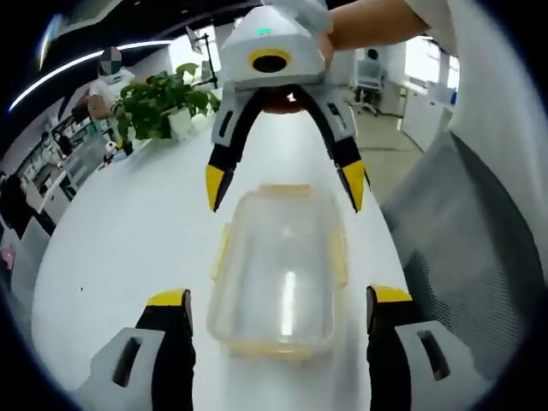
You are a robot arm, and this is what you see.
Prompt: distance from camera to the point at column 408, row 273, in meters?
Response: ~0.216 m.

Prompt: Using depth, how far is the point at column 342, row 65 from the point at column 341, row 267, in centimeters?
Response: ~409.4 cm.

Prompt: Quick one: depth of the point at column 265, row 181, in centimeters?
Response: ~34.3 cm.

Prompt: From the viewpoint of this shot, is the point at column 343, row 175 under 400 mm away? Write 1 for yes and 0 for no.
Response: 1

